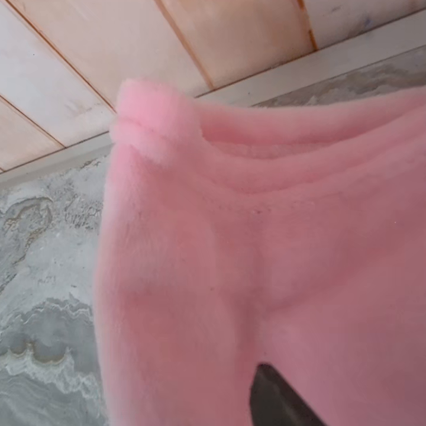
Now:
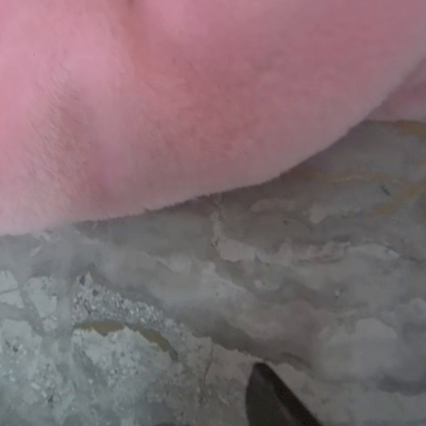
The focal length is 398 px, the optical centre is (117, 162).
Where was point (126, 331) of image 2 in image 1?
out of view
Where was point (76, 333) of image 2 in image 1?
out of view
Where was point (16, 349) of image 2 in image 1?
out of view
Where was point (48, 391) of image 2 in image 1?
out of view
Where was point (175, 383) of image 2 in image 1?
out of view
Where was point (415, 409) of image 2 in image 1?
out of view
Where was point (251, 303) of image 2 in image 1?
out of view
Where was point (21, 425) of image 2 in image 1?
out of view
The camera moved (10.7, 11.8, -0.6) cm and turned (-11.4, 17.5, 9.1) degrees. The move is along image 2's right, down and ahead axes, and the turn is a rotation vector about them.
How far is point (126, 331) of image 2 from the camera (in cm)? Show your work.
In image 1: out of view, so can't triangulate
Depth by eye ≈ 14.4 cm
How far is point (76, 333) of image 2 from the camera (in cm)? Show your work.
In image 1: out of view, so can't triangulate
Depth by eye ≈ 15.0 cm
